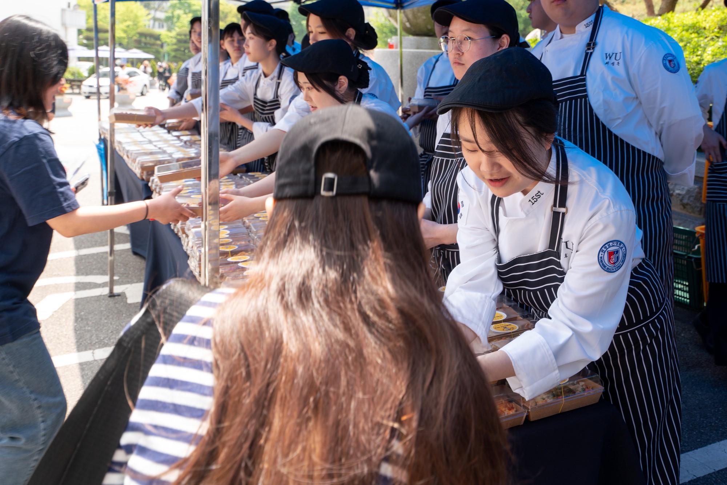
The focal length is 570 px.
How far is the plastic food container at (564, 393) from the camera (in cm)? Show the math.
Endpoints: (523, 405), (600, 380)
True size ≈ 19.0 cm
Size in the image = √((600 - 523)² + (405 - 380)²) = 81 px
Depth = focal length · true size / size in the image = 570 · 19.0 / 81 = 133.7 cm
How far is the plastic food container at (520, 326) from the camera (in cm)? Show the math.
Endpoints: (487, 336), (533, 325)
True size ≈ 12.7 cm
Size in the image = √((533 - 487)² + (336 - 325)²) = 47 px
Depth = focal length · true size / size in the image = 570 · 12.7 / 47 = 154.0 cm
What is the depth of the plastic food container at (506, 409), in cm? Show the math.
Endpoints: (504, 384), (516, 425)
True size ≈ 9.5 cm
Size in the image = √((516 - 504)² + (425 - 384)²) = 43 px
Depth = focal length · true size / size in the image = 570 · 9.5 / 43 = 125.9 cm
